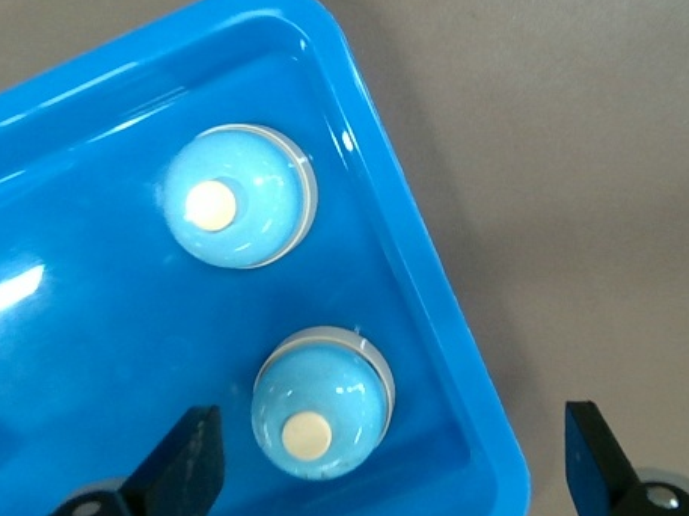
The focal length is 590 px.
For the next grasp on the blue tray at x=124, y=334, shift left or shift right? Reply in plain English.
Relative to the gripper, the blue tray at x=124, y=334 is on the left.

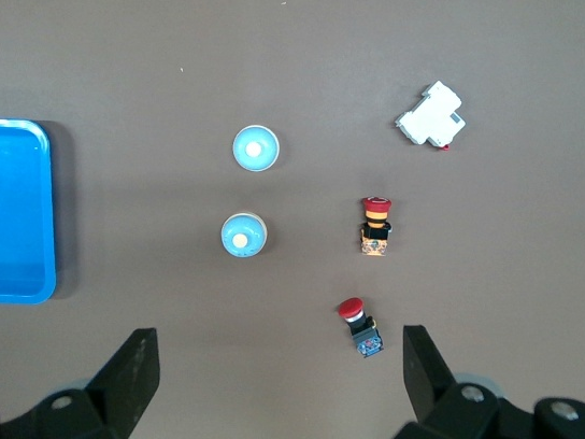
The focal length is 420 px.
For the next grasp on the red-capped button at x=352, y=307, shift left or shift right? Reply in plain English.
Relative to the gripper, the red-capped button at x=352, y=307 is on the right.

